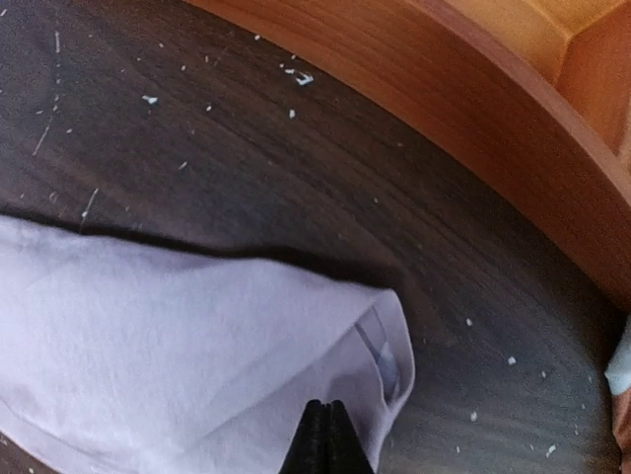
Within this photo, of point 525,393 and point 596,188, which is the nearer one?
point 596,188

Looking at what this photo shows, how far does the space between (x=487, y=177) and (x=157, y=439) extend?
0.461 ft

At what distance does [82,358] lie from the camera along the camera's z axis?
86 millimetres

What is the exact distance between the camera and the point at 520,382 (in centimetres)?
10.8

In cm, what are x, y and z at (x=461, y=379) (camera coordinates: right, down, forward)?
(5.1, 5.2, 10.6)

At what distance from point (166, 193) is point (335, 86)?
0.064 meters

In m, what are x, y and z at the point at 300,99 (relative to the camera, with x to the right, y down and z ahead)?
(-0.006, -0.043, 0.100)

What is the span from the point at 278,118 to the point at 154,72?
0.048m

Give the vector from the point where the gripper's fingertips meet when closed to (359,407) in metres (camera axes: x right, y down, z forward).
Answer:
(0.011, -0.001, 0.003)

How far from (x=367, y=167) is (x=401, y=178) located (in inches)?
0.46

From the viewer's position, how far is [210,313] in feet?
0.310

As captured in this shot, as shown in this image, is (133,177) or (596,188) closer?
(596,188)

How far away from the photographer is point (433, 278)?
0.342ft

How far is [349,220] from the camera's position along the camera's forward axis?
102 mm

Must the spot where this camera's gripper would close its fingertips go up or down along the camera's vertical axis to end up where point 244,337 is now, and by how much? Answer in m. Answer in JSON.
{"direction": "up", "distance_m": 0.024}

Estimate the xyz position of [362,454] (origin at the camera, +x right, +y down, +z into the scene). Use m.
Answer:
(0.009, 0.049, 0.063)

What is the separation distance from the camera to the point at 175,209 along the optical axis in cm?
9.8

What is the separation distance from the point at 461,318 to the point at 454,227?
3.1 centimetres

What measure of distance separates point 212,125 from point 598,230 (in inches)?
4.89

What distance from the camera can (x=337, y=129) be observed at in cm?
10.1

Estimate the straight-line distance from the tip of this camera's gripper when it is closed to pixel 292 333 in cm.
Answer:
2.8

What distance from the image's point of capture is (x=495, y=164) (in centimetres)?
8.9

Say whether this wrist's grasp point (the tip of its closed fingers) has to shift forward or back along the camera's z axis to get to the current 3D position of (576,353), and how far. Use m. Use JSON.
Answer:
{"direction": "forward", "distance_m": 0.018}

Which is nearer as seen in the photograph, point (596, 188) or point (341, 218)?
point (596, 188)

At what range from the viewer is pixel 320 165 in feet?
0.331
